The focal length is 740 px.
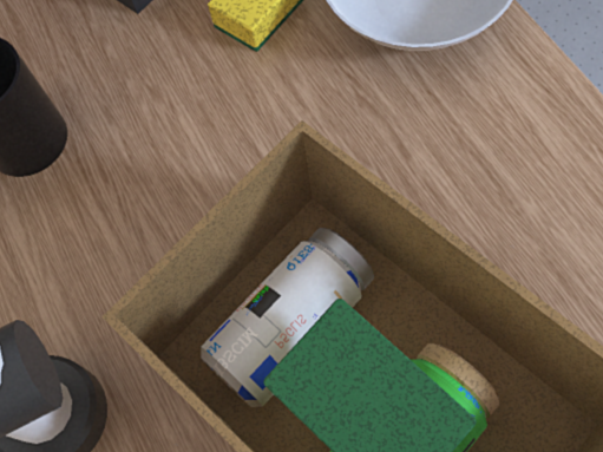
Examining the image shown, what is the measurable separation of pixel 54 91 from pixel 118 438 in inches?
13.47

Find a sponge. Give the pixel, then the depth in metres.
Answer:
(369, 404), 0.464 metres

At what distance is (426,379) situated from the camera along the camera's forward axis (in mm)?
464

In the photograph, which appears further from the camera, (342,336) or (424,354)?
(424,354)

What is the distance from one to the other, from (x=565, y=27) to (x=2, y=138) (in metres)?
1.482

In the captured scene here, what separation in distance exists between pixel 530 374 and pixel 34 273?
422 millimetres

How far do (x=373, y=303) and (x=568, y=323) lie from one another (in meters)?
0.175

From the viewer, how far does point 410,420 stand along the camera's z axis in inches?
18.08

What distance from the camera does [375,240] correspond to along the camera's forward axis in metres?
0.613

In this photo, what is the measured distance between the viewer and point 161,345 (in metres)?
0.596

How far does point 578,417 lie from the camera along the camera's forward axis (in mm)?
565

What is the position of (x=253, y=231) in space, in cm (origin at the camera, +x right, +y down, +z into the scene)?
(-3.9, 0.5, 59.6)

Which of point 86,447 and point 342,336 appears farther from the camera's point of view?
point 86,447

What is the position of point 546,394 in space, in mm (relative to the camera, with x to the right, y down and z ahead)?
(187, 129, 573)

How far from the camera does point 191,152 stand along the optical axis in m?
0.683

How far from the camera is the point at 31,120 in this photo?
2.078ft

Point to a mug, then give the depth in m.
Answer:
(2, 126), 0.613 m

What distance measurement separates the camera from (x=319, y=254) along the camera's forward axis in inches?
22.19
